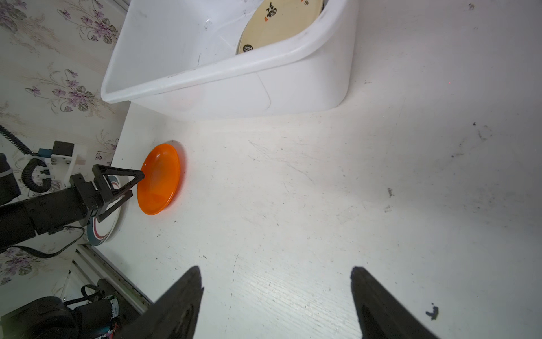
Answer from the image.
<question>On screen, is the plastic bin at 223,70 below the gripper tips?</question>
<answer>No.</answer>
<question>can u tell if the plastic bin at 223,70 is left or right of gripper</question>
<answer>Left, no doubt.</answer>
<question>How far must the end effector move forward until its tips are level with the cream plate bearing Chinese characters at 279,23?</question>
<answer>About 0.307 metres, forward only.</answer>
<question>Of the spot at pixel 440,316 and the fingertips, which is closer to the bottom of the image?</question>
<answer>The spot at pixel 440,316 is closer to the bottom edge than the fingertips.</answer>
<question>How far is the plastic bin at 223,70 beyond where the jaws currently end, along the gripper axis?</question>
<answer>0.136 metres in the pointing direction.</answer>
